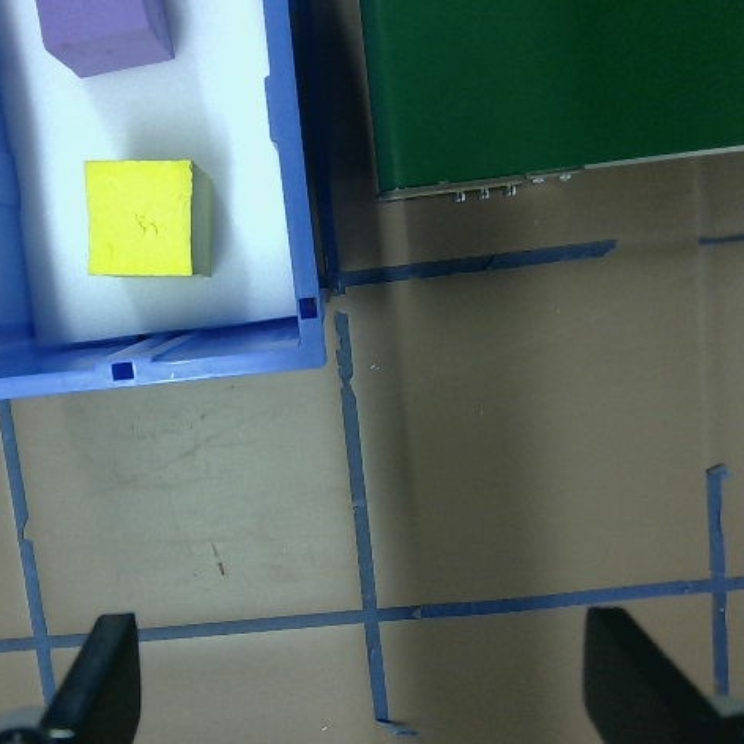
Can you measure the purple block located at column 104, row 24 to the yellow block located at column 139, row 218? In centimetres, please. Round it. 11 cm
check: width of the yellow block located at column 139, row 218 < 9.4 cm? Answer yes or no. yes
